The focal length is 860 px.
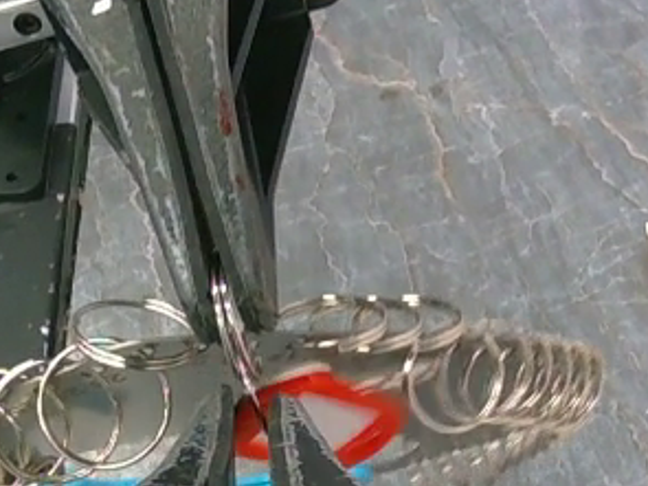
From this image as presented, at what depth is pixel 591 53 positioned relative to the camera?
1.563ft

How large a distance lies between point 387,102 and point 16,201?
0.646 feet

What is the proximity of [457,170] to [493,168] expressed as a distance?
0.057 feet

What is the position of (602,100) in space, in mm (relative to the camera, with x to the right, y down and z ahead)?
(143, -73, 458)

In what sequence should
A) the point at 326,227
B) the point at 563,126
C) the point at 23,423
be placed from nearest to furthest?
the point at 23,423 < the point at 326,227 < the point at 563,126

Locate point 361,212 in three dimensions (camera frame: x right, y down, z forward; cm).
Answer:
(1.7, -1.4, 42.0)

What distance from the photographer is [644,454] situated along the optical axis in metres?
0.352

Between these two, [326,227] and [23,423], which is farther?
[326,227]

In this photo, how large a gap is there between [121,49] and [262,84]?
1.80 inches

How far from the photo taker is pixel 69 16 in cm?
12.9

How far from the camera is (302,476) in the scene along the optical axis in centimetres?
10.8

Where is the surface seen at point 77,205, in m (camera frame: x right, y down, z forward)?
(-0.124, -0.019, 0.429)

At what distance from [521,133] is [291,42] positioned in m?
0.289

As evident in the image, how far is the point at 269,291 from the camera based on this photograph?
0.453 feet

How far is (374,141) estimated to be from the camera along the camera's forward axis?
44.5 centimetres

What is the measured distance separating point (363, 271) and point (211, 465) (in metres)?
0.293

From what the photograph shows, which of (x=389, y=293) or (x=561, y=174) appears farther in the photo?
(x=561, y=174)

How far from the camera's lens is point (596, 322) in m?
0.385

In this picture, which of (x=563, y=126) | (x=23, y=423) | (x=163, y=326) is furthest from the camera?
(x=563, y=126)

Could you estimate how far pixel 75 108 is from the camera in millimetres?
461

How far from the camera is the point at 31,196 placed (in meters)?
0.422

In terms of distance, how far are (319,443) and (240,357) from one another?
0.024 m
